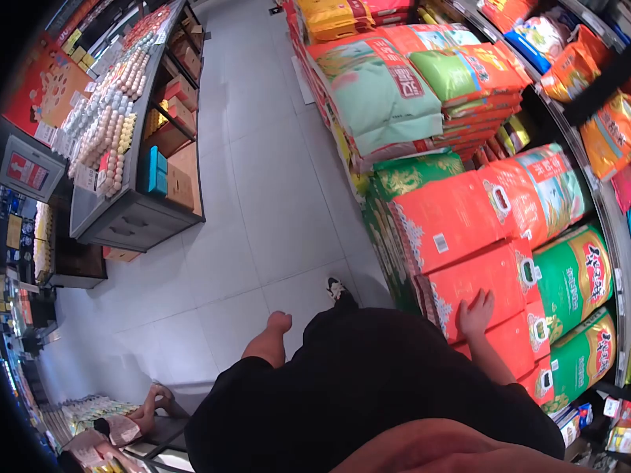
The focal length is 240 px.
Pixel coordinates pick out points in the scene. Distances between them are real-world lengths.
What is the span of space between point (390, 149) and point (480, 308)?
73.4cm

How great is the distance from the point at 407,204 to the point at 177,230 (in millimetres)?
1862

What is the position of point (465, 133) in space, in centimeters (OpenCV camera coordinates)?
(69.8, -50.7, 92.6)

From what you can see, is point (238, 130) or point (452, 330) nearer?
point (452, 330)

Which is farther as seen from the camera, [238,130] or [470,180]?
[238,130]

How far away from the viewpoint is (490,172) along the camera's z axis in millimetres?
702

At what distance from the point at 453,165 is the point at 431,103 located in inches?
11.06

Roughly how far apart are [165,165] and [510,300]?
2123mm

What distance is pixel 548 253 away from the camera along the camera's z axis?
564mm

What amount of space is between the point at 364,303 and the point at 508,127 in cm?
139.2

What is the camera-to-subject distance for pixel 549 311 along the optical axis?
0.53 m

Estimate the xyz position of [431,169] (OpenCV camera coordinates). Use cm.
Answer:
(45.5, -27.1, 86.6)

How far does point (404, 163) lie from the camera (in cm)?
92.9

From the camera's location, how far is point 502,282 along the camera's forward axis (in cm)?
60.7

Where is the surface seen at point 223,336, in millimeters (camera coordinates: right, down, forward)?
(-731, 756, 1663)

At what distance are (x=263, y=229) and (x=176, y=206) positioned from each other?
0.73m

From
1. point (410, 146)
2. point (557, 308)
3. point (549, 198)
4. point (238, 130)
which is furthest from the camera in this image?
point (238, 130)

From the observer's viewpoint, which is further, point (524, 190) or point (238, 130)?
point (238, 130)

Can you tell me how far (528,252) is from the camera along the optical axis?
0.59 meters

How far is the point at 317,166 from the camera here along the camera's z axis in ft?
5.79

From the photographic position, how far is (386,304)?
1.43 meters

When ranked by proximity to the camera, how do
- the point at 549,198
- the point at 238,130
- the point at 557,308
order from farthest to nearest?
the point at 238,130 > the point at 549,198 > the point at 557,308

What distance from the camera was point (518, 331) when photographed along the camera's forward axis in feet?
1.83
